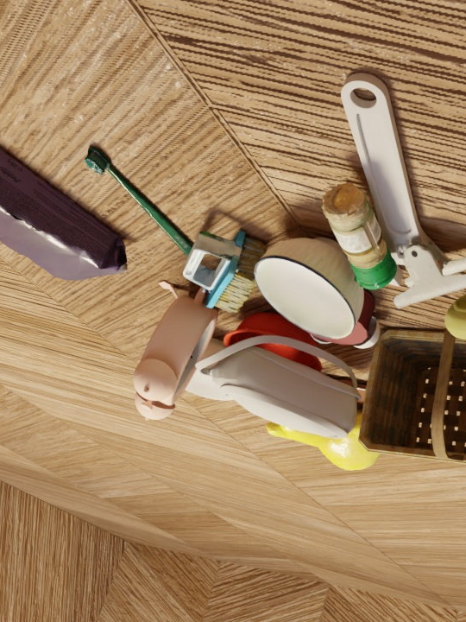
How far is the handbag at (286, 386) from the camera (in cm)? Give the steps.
Opposite edges: (201, 360), (350, 430)
Physical span parallel to the image plane ≈ 21.4 cm
Apparent span = √((350 - 201)² + (430 - 360)²) = 165 px
Focal length ≈ 790 px
Depth = focal length × physical span / apparent span = 790 × 21.4 / 165 = 102.5 cm
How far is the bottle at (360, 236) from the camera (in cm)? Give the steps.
Opposite edges: (337, 185), (384, 287)
Physical span parallel to the image plane ≈ 10.1 cm
Apparent span = √((384 - 337)² + (287 - 185)²) = 112 px
Depth = focal length × physical span / apparent span = 790 × 10.1 / 112 = 71.2 cm
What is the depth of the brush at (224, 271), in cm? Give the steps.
Opposite edges: (241, 229), (219, 309)
Physical span parallel to the image plane ≈ 9.3 cm
Apparent span = √((241 - 219)² + (309 - 229)²) = 83 px
Depth = focal length × physical span / apparent span = 790 × 9.3 / 83 = 88.5 cm
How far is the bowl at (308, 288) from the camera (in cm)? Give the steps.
Opposite edges: (259, 289), (364, 290)
Physical span parallel to the image plane ≈ 10.7 cm
Apparent span = √((364 - 259)² + (290 - 289)²) = 105 px
Depth = focal length × physical span / apparent span = 790 × 10.7 / 105 = 80.5 cm
